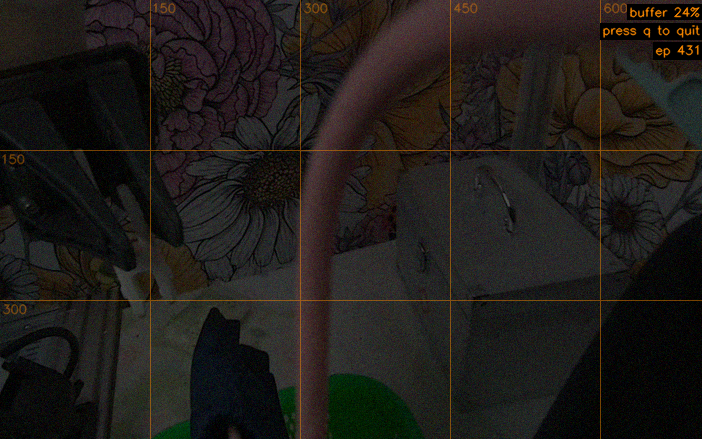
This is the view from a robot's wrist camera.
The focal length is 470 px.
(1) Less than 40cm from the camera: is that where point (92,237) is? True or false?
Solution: true
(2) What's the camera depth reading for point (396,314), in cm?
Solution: about 66.5cm
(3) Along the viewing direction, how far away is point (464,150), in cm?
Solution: about 83.1cm
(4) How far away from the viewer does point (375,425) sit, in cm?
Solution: about 45.3cm
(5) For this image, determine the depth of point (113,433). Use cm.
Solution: about 52.7cm
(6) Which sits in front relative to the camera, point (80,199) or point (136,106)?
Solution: point (80,199)
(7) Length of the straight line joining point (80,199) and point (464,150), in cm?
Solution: about 72.3cm
